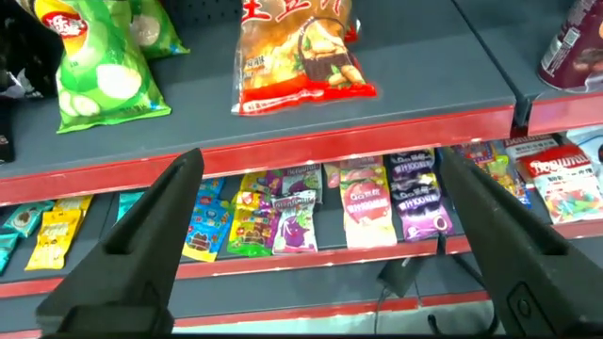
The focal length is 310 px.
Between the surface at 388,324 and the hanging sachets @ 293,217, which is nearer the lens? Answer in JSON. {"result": "hanging sachets @ 293,217"}
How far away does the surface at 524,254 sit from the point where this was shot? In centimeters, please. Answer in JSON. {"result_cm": 8.0}
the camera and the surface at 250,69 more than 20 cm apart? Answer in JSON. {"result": true}
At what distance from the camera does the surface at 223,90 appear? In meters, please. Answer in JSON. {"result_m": 0.440}
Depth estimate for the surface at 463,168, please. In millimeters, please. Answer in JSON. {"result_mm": 111}
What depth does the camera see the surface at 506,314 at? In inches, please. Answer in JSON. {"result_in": 3.5}
